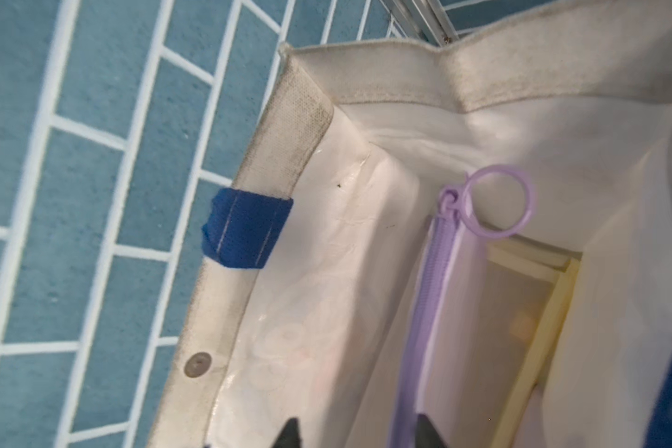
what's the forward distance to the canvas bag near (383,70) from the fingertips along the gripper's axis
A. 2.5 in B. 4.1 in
A

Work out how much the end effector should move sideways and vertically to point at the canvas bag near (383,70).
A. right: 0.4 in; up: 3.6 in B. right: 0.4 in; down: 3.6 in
A

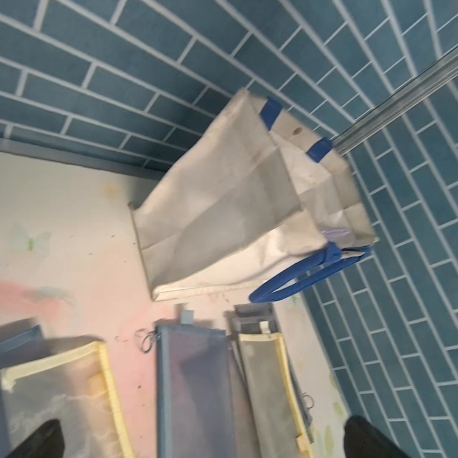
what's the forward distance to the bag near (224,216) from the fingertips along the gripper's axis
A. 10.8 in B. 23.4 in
A

